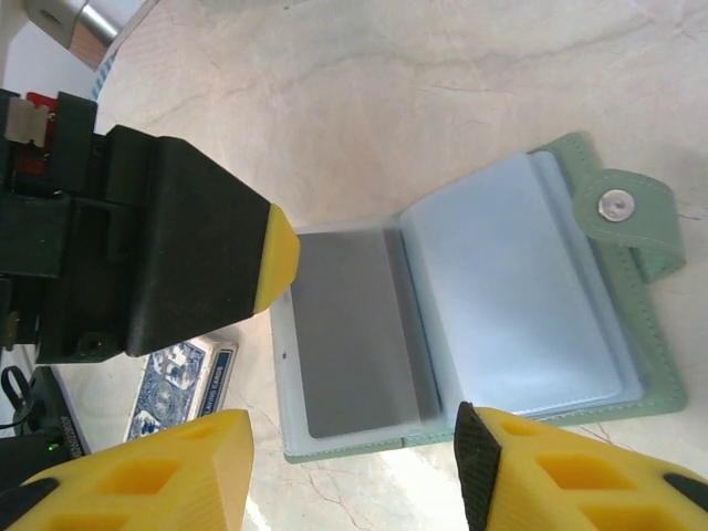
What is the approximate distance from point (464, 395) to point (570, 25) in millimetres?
158

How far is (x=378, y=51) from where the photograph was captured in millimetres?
238

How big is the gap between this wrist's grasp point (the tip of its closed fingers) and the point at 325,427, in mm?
76

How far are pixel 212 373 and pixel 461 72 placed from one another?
0.684 ft

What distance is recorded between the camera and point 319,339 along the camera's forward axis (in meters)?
0.174

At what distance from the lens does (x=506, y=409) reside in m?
0.158

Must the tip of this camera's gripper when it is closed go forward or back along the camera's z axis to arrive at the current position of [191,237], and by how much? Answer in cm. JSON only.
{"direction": "forward", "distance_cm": 2.4}

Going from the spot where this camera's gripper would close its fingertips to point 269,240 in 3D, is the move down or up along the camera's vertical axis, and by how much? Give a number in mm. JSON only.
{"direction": "up", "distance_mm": 43}

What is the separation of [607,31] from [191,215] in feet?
0.566

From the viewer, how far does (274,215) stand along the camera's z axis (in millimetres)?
135

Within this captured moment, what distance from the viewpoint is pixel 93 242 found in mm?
107

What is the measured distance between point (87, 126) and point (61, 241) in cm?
3.1

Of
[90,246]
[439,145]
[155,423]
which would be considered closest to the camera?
[90,246]

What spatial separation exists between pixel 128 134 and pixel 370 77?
0.525ft

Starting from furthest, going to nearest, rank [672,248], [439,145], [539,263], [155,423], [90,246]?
[155,423]
[439,145]
[539,263]
[672,248]
[90,246]

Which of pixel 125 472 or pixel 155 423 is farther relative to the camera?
pixel 155 423

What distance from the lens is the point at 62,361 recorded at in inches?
4.29

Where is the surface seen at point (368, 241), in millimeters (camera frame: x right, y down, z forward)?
(9, -11, 195)

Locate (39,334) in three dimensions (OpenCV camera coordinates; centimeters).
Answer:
(-7.6, 1.7, 10.6)

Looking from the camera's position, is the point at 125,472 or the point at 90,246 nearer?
the point at 125,472

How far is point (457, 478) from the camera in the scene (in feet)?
0.574

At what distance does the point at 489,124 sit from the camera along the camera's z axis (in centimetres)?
19.2

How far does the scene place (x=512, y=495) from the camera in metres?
0.064

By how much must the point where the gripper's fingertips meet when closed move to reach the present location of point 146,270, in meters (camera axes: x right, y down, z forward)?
(-0.053, -0.034, 0.018)

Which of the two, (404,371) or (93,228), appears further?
(404,371)

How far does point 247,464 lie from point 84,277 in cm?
6.1

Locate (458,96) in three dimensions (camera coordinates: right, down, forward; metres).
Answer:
(0.052, -0.080, 0.204)
